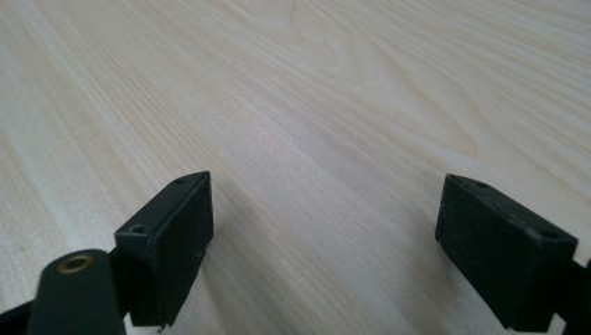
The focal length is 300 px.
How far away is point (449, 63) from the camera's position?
0.471ft

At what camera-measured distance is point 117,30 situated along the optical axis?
0.156 metres

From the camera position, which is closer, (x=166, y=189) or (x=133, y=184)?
(x=166, y=189)

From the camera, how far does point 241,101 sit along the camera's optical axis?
0.433 ft

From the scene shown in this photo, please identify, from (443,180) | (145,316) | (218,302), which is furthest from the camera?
(443,180)

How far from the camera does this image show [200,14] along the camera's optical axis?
161 mm

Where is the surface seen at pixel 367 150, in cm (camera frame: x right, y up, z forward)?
(2.9, 0.7, 12.0)

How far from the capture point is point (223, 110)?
12.9 cm

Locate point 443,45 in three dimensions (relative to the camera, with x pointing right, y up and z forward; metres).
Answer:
(0.074, 0.061, 0.150)

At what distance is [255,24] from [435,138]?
105mm

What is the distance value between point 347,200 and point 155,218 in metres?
0.067

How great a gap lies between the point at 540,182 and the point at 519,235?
70 millimetres

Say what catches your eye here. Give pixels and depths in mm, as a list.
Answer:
- counter [314, 126]: 125 mm

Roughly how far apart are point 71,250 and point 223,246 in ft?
0.166

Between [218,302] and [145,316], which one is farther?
[218,302]

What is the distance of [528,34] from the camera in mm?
154

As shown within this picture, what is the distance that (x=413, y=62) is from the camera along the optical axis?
5.67 inches

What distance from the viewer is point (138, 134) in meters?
0.123
